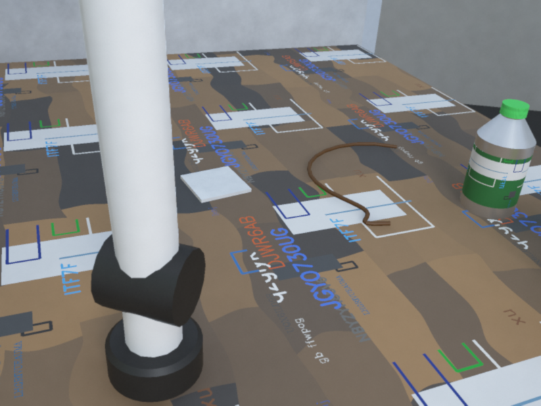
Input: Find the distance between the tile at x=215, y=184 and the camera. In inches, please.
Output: 28.6 in
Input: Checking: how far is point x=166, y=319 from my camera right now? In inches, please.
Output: 15.5 in
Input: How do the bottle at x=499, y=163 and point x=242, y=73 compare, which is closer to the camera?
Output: the bottle at x=499, y=163
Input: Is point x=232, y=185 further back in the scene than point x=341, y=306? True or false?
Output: true
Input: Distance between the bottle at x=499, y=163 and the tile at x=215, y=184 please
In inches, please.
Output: 13.6 in
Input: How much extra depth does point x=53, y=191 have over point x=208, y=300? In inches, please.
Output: 6.2 in
